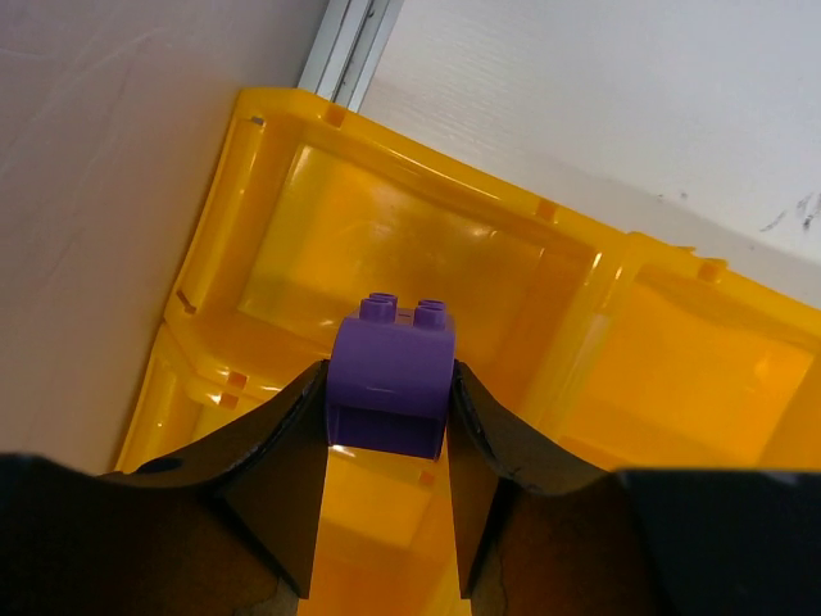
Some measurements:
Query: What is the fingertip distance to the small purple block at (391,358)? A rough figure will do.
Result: 0.02 metres.
